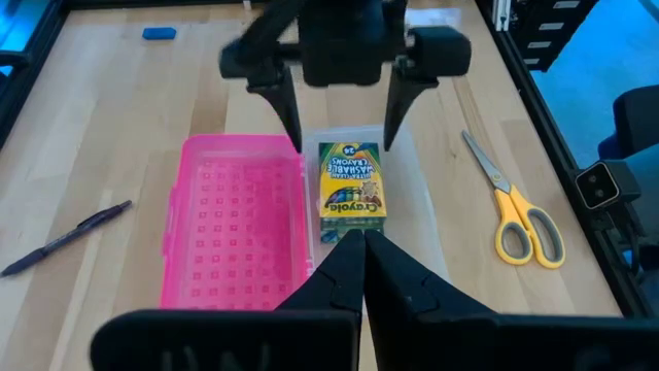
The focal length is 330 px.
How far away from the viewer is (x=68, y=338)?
0.327 m

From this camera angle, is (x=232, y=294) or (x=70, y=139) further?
(x=70, y=139)

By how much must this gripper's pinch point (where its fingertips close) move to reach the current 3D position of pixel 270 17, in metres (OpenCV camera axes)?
(-0.052, -0.134, 0.112)

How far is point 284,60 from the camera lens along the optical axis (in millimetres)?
261

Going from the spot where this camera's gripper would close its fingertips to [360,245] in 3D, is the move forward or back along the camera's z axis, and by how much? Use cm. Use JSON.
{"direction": "back", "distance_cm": 2.1}

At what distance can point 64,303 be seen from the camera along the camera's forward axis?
1.126 feet

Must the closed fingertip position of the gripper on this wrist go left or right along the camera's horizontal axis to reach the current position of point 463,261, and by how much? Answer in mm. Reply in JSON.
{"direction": "right", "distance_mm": 135}

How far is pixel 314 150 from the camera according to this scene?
398mm

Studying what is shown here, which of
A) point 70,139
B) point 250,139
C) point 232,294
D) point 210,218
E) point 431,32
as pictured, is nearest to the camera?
point 431,32

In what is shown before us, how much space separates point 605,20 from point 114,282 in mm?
2550

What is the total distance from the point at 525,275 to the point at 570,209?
11.1cm

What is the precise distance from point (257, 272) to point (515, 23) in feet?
2.245

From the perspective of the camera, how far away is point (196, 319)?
0.035 m

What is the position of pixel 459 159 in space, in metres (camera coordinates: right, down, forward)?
(0.165, -0.038, 0.431)

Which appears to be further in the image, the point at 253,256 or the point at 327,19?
the point at 253,256

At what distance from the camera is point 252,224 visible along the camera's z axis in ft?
1.235

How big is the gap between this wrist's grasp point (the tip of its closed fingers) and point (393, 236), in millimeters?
277

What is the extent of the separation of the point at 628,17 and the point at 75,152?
2636 mm

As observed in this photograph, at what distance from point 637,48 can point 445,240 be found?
2.150 m

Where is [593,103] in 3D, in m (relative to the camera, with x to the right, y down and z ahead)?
(1.222, -0.399, 1.543)

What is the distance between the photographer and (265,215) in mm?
383

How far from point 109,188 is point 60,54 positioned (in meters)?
0.289

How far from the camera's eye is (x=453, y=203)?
40.0 cm

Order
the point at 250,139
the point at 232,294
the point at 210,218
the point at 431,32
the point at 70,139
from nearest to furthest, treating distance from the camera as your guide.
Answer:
1. the point at 431,32
2. the point at 232,294
3. the point at 210,218
4. the point at 250,139
5. the point at 70,139

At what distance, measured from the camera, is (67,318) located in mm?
336

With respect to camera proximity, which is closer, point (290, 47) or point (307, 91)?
point (290, 47)

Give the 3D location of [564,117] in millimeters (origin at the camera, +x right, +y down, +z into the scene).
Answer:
(1052, -321, 1496)
